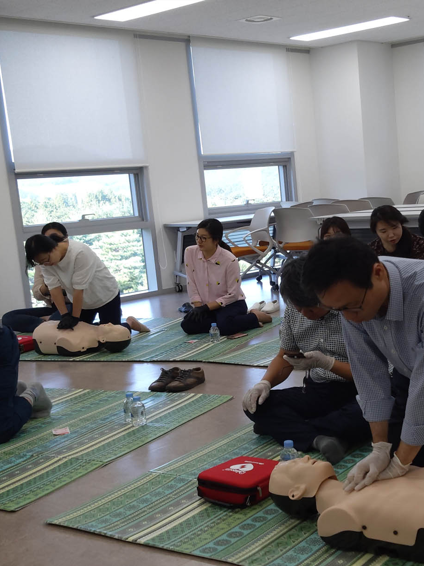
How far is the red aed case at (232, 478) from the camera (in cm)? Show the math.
Edge pixels: (197, 476), (268, 484)
Physical size parallel to the image plane: about 25.9 cm
Size in the image = sqrt((268 - 197)^2 + (484 - 476)^2) = 71 px
Focal length: about 770 px
Depth = focal length * physical size / size in the image = 770 * 25.9 / 71 = 280.9 cm
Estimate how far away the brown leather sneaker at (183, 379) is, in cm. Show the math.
Edge pixels: (165, 387), (205, 378)
Physical size parallel to the image plane: about 23.8 cm
Size in the image = sqrt((205 - 165)^2 + (387 - 378)^2) = 41 px
Depth = focal length * physical size / size in the image = 770 * 23.8 / 41 = 447.0 cm
